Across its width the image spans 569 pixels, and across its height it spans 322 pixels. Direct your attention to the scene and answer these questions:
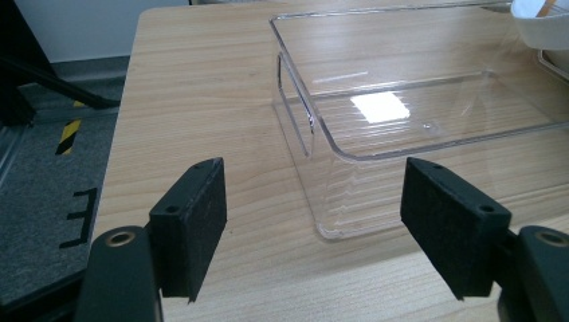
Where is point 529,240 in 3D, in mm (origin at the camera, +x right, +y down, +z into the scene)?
(53, 17, 62)

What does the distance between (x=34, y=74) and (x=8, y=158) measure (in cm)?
31.9

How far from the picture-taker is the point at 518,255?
64 mm

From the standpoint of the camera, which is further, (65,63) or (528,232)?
(65,63)

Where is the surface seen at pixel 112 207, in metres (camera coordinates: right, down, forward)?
(-0.120, 0.032, 0.201)

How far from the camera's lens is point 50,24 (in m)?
1.170

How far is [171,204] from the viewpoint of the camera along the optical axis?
0.072m

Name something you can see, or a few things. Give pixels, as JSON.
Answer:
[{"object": "clear plastic tray", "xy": [404, 101]}]

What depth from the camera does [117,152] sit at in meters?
0.235

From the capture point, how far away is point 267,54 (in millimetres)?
346

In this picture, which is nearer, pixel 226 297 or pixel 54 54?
pixel 226 297

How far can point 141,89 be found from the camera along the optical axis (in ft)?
0.958

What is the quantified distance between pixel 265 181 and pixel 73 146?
3.914ft

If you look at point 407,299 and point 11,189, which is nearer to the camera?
point 407,299

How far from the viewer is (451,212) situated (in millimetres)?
78

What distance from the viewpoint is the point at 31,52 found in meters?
1.037

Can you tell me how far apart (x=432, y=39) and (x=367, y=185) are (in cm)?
20.6

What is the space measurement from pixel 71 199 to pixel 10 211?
0.565 ft
